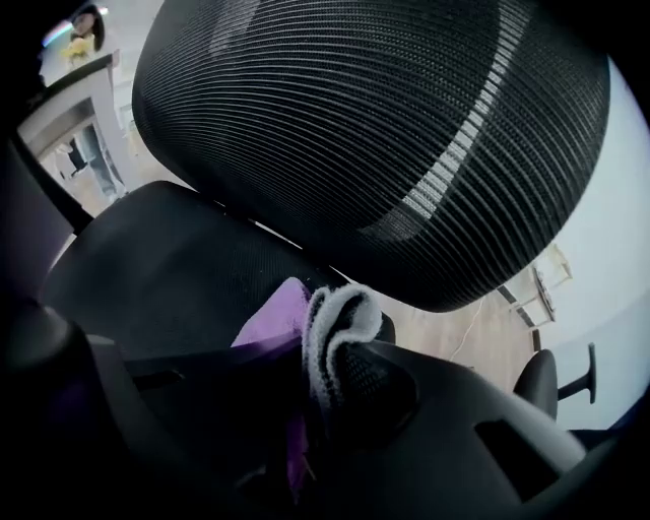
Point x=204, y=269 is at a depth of one hundred thirty-two millimetres.
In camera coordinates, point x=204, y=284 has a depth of one hundred twenty-three millimetres.
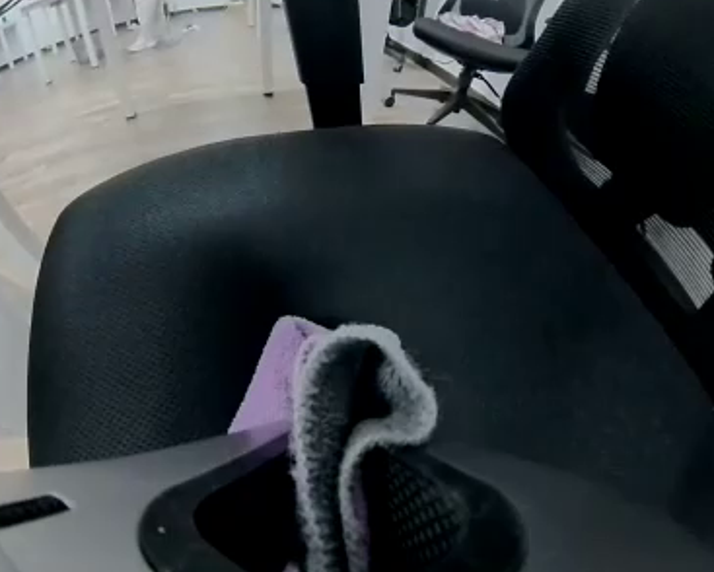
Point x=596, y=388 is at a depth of one hundred forty-one millimetres.
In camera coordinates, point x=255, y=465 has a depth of sixty-nine millimetres.
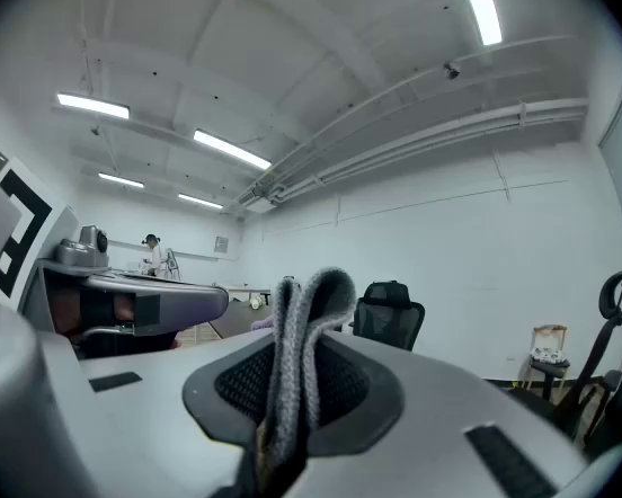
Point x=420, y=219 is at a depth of one thousand nine hundred fifty-eight millimetres.
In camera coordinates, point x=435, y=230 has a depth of one thousand eight hundred thirteen millimetres.
